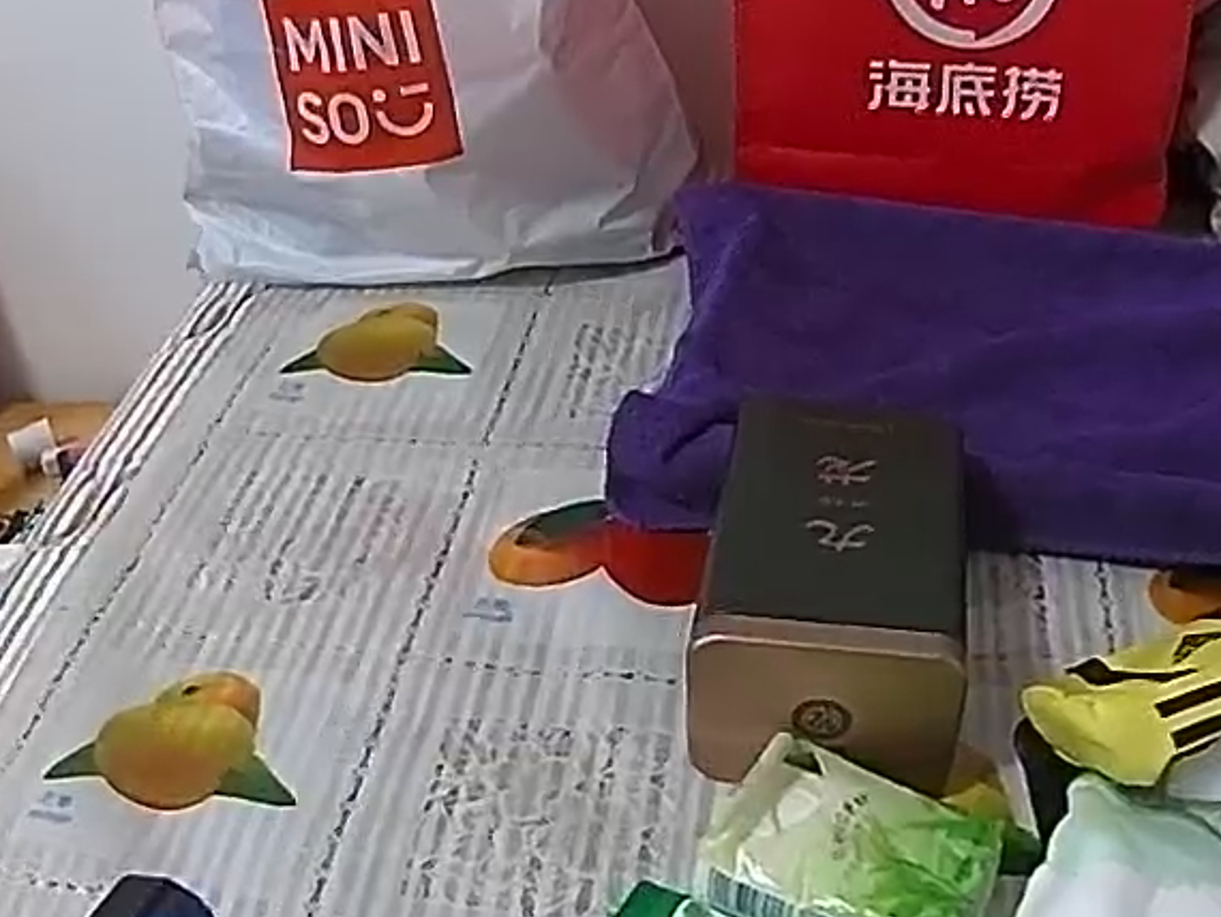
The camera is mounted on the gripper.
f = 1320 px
Is the brown tin located at (832, 613) narrow enough to fit between the fingers when they open to 0.1 metres? Write 1 for yes and 0 for no. 1
To reach where the purple towel located at (1057, 367) sits, must the yellow striped sock located at (1207, 678) move closer to the camera or farther from the camera? Farther.
Which direction, right or left, would a robot push the purple towel located at (1057, 367) to get it to the brown tin located at (832, 613)? Left.
Toward the purple towel located at (1057, 367): does the brown tin located at (832, 613) go closer to the camera or farther from the camera? Farther.
